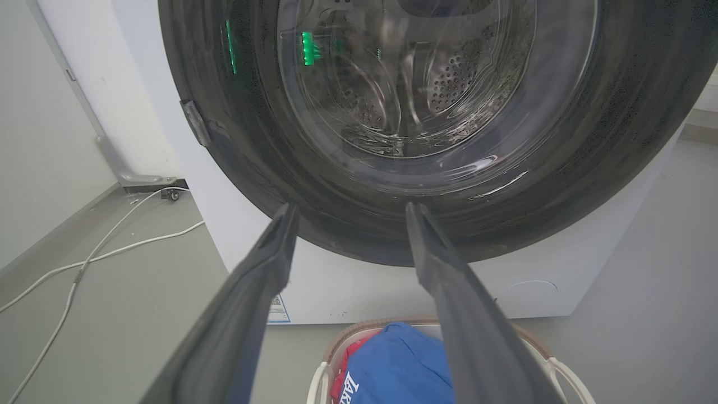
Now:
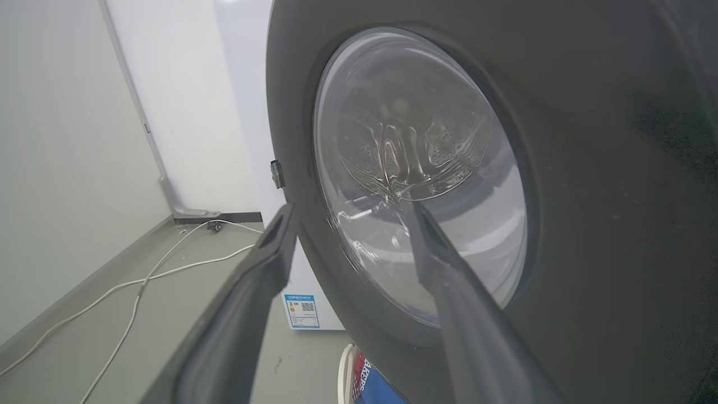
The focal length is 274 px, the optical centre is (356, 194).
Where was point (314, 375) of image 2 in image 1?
[283, 383]
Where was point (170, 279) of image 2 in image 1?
[115, 261]
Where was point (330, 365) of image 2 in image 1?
[303, 370]
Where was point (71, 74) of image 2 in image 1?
out of view
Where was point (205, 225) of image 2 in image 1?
[158, 194]
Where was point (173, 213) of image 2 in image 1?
[119, 180]
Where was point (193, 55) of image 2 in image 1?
out of view
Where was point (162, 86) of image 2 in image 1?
[82, 17]
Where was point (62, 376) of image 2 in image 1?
out of view
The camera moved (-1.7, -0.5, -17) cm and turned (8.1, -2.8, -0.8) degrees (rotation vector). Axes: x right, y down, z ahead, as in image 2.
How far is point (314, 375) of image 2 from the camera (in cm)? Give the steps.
Same point in image 1: (283, 383)
Lens distortion: small
Without the rotation = (283, 383) rotated by (-8.1, 2.8, 0.8) degrees = (286, 443)
Parallax in y = 443 - 375 = 68 px
Pixels from centre = 443 - 194 = 249 px
Depth = (focal length * move down - pixels from centre * move ahead) / parallax = (274 * (-0.5) - 249 * (-17)) / 68 = (-137 - (-4233)) / 68 = 4096 / 68 = 60.2 cm
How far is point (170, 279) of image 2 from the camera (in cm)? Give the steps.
Same point in image 1: (115, 261)
Lens distortion: too large to triangulate
Depth ~ 94.2 cm
